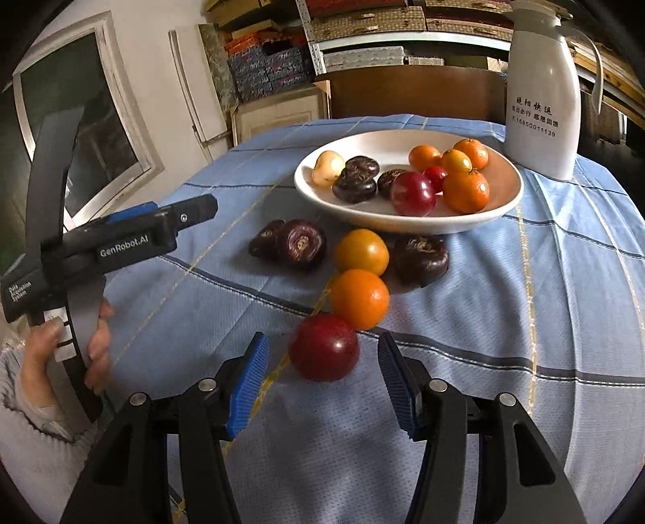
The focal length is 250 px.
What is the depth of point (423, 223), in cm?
15.8
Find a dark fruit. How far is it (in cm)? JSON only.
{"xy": [323, 346], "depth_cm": 11.8}
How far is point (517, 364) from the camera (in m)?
0.109
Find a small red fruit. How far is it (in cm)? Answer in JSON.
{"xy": [435, 173], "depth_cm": 21.2}
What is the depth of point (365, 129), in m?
0.460
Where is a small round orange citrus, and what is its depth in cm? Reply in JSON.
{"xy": [359, 297], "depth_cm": 13.8}
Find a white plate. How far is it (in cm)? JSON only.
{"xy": [390, 146], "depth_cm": 32.3}
